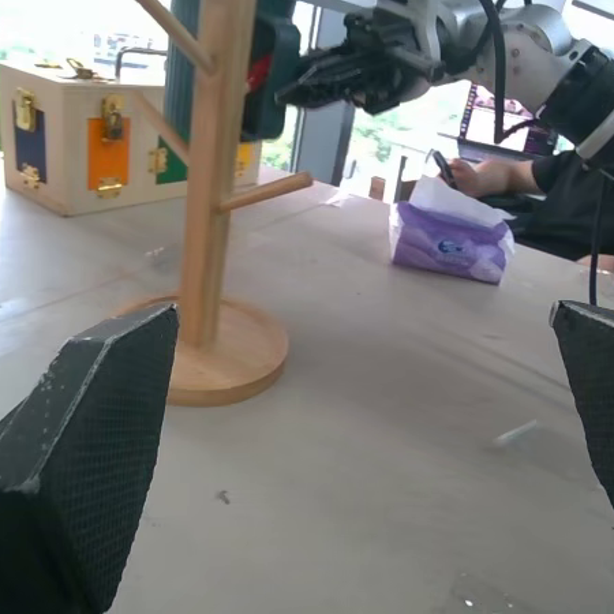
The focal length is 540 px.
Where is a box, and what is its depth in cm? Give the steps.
Pixel: (82, 153)
Endpoints: (92, 79), (92, 212)
Span in the image = 212 - 79 = 133 px
Real span ≈ 12.6 cm
Distance from the camera = focal length · real span / span in the image = 540 · 12.6 / 133 = 51.2 cm
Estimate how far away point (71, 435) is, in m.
0.062
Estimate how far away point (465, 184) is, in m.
1.017
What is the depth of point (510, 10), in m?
0.359
